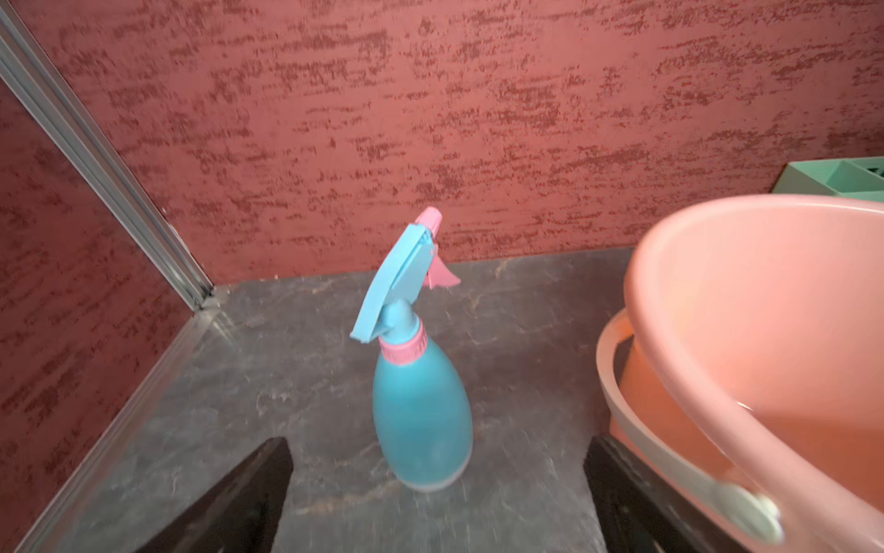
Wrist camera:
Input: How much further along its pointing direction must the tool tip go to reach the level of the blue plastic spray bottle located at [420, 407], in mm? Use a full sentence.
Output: The axial distance from the jaws to the blue plastic spray bottle located at [420, 407] is 87 mm.
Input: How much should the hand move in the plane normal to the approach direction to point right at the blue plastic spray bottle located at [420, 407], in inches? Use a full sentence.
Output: In the gripper frame, pointing the fingers straight at the blue plastic spray bottle located at [420, 407] calls for a shift of 0.5 in to the left and 3.2 in down.
